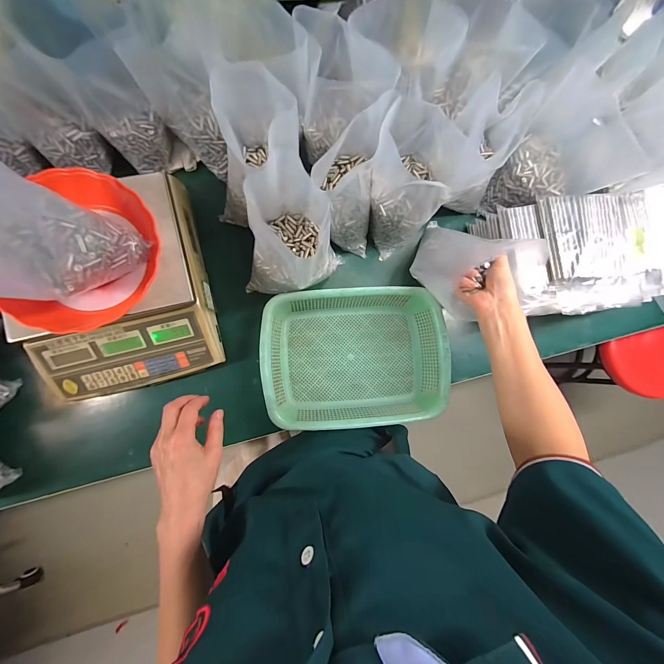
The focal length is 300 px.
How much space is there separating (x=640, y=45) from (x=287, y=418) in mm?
745

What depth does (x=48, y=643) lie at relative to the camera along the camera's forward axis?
1.063 meters

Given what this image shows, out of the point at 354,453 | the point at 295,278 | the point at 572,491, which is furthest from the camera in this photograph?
the point at 295,278

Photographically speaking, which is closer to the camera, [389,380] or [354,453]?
[354,453]

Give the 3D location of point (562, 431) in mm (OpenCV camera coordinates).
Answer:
(261, 113, 342)

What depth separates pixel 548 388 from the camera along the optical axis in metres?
0.365

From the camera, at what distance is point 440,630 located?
0.151 m

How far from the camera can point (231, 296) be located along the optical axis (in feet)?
2.136

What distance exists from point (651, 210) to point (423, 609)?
0.911 meters

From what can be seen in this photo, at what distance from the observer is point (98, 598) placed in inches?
45.98

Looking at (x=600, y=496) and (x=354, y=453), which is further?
(x=354, y=453)

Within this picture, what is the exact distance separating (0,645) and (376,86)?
6.207ft

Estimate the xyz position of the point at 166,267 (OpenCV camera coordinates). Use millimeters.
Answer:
(-238, -93, 436)

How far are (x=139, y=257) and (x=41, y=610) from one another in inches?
58.73

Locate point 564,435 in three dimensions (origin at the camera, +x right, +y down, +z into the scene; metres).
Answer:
(0.261, 0.117, 0.339)

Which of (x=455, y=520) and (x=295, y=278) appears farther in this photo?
(x=295, y=278)

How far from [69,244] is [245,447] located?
0.436m

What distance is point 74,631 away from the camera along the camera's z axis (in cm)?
110.3

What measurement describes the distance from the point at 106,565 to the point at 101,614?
16.2 centimetres

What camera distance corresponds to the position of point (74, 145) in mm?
460

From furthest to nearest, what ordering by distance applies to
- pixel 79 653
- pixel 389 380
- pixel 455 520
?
pixel 79 653
pixel 389 380
pixel 455 520

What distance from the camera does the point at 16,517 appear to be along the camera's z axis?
1.083 metres

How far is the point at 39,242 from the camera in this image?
33.4 centimetres
